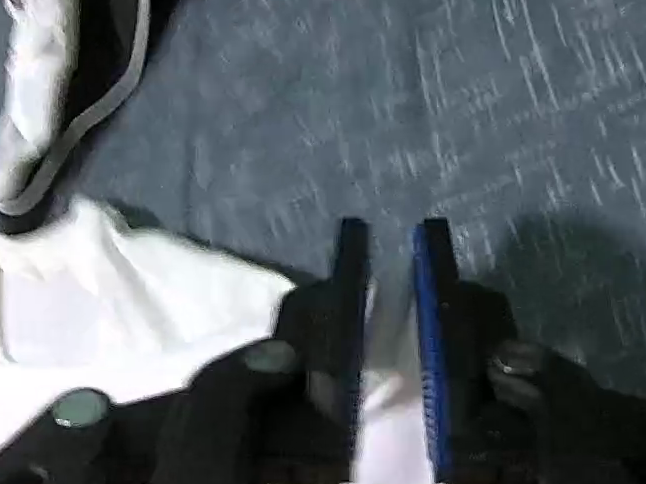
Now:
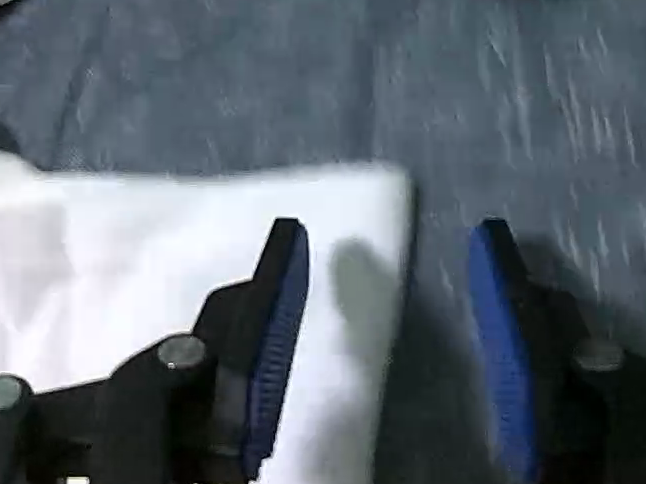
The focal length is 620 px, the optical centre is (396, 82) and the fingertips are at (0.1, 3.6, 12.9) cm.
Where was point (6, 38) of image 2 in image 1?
[123, 136]
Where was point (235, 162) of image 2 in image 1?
[328, 183]
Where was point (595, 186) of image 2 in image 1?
[619, 114]
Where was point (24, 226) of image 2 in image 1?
[176, 295]
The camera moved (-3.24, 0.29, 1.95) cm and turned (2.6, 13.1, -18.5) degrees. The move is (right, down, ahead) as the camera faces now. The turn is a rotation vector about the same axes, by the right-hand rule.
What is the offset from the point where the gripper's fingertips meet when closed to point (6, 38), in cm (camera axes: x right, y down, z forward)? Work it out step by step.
In image 1: (123, 136)
Lens distortion: too large to triangulate
Estimated depth: about 23.6 cm
Right of the camera: about -17.4 cm
Down from the camera: about -2.0 cm
From the fingertips = (right, down, depth) - fingertips = (-17.4, -2.0, 23.6) - (0.1, 3.6, 12.9) = (-17.5, -5.6, 10.7) cm
Between the fingers? no
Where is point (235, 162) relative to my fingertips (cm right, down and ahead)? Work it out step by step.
In image 1: (328, 183)
Lens distortion: small
With the camera's turn undone = (328, 183) rotated by (-2.6, -13.1, 18.5) degrees = (143, 166)
Parallax in x = 143 - 235 = -92 px
Pixels from centre = 143 - 396 = -253 px
Depth = (focal length * move right - pixels from centre * move ahead) / parallax = (620 * (-3.24) - (-253) * 1.95) / (-92) = (-2008.8 - (-493.35)) / (-92) = -1515.45 / (-92) = 16.5 cm
Right of the camera = (x - centre x) * depth / focal length = (235 - 396) * 16.5 / 620 = -4.3 cm
Down from the camera = (y - centre y) * depth / focal length = (162 - 82) * 16.5 / 620 = 2.1 cm
From the fingertips = (right, down, depth) - fingertips = (-4.3, 2.1, 16.5) - (0.1, 3.6, 12.9) = (-4.4, -1.5, 3.6) cm
Between the fingers? no
